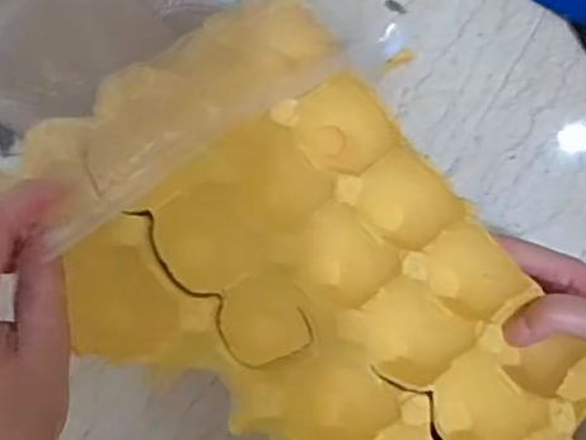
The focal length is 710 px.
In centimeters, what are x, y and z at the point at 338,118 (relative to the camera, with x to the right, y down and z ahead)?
(2.6, -5.8, 39.7)

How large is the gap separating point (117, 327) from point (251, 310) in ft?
0.212

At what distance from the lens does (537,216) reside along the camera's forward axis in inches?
19.53

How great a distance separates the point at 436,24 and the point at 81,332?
315 millimetres

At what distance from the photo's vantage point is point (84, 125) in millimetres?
349

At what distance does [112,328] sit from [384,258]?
138mm

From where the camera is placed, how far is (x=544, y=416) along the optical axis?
0.343 m

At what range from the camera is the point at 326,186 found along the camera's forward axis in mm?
361

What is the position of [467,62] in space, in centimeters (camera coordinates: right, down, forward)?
(12.6, -11.3, 49.6)

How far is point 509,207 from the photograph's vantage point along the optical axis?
19.61 inches

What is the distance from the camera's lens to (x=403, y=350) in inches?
14.89

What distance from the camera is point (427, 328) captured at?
37.1cm

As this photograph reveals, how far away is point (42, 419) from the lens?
288mm

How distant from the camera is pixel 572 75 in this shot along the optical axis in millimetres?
492

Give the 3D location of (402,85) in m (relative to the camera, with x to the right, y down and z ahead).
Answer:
(0.079, -0.096, 0.498)

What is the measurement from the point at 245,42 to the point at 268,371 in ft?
0.552

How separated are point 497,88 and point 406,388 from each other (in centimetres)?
24.9
